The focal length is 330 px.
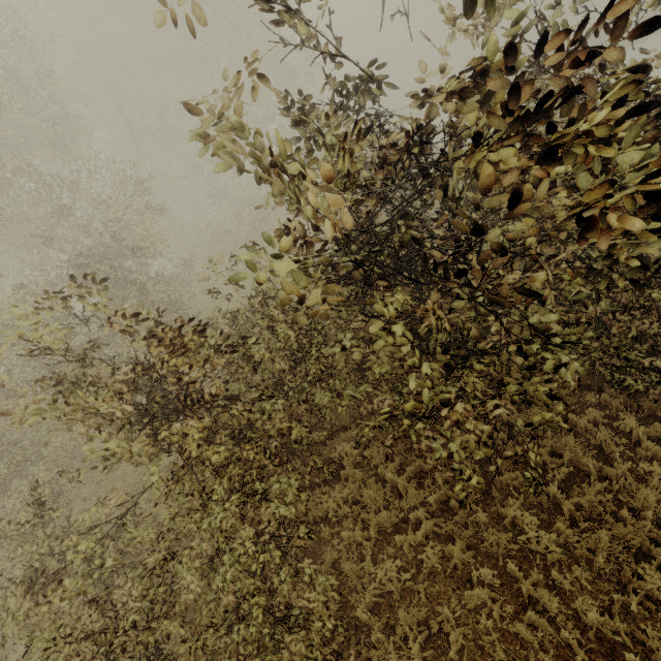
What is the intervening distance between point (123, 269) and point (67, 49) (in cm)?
1873

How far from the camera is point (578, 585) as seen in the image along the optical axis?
4746mm

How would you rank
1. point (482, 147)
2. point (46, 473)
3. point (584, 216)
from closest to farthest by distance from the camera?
point (584, 216), point (482, 147), point (46, 473)

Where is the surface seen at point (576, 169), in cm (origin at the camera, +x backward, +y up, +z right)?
(-219, 106, 163)

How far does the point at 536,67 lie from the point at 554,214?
4.09 metres

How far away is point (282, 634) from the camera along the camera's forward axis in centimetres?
442

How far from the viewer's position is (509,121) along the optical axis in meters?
1.98

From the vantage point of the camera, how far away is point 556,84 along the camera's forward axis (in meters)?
1.89

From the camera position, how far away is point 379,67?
376cm

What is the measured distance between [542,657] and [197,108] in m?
7.28

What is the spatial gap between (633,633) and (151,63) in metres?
27.4

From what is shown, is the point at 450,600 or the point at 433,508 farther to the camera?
the point at 433,508

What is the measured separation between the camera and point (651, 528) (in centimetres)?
473

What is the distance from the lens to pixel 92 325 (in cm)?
992

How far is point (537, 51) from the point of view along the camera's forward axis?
182 cm

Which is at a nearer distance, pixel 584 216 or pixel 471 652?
pixel 584 216

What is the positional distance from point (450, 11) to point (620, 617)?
7.69 meters

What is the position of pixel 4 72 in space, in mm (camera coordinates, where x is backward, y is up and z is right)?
(-10594, 8260, -10445)

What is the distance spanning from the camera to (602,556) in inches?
192

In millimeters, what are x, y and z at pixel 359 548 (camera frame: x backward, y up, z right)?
(-6141, -4059, 547)

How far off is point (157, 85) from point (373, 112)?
32603 mm

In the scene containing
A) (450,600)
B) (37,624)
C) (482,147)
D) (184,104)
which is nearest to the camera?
(482,147)

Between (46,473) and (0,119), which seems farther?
(0,119)
